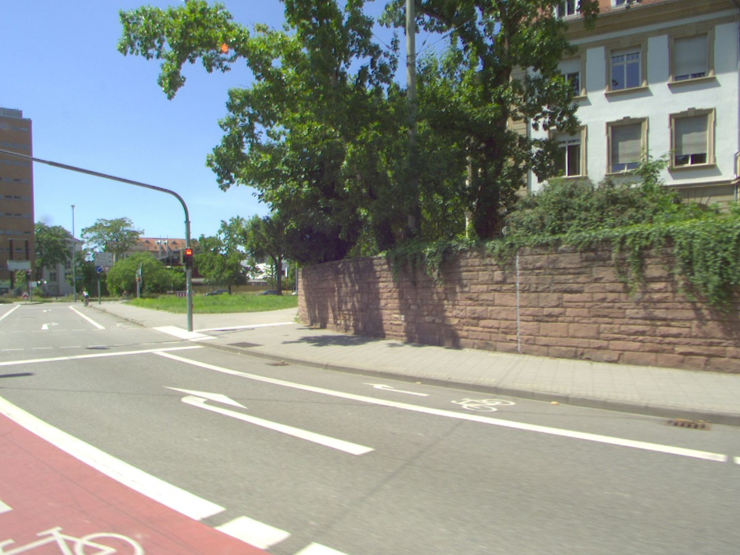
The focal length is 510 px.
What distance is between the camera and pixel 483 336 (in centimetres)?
1183

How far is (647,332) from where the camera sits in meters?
9.35

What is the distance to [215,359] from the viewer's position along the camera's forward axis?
11851 mm

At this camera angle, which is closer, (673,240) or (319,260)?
(673,240)

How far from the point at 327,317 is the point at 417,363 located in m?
8.31

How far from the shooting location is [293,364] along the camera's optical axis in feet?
37.7

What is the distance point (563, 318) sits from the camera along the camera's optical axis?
10467 millimetres

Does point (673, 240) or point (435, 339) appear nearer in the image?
point (673, 240)

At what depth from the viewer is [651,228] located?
9.33 meters

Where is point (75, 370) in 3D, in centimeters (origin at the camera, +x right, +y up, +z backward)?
(-594, -181, -1004)

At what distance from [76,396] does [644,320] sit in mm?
9715

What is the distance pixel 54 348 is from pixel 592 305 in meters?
13.8

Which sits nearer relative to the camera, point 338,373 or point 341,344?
point 338,373

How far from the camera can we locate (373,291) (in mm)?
15331

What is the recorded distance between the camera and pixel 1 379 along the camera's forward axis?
900 centimetres

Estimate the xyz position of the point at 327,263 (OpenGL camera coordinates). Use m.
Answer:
(-1.52, 0.47, -18.19)

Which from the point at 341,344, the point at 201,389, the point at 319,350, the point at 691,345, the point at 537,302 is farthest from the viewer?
the point at 341,344

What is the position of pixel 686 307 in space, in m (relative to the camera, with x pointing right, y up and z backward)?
(5.51, -0.51, -8.98)

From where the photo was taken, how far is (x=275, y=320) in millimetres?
23634

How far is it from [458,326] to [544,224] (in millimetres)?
3049

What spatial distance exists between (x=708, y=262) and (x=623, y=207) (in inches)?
86.5

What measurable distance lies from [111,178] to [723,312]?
1757cm

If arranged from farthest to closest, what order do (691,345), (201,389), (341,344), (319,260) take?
1. (319,260)
2. (341,344)
3. (691,345)
4. (201,389)
